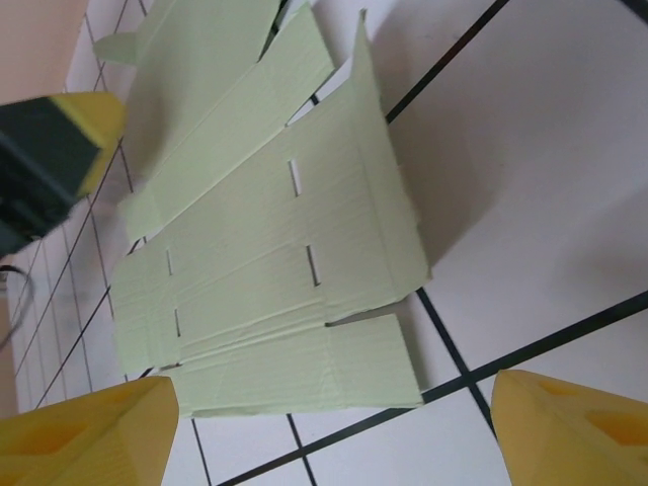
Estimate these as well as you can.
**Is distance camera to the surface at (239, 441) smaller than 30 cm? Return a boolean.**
True

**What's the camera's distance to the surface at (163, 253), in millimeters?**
302 mm

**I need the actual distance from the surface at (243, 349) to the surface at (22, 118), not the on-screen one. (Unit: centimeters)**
16.8 cm

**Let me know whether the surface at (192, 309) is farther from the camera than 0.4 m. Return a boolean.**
False

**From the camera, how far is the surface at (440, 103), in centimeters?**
14.6 cm

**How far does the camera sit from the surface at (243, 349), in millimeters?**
229 mm

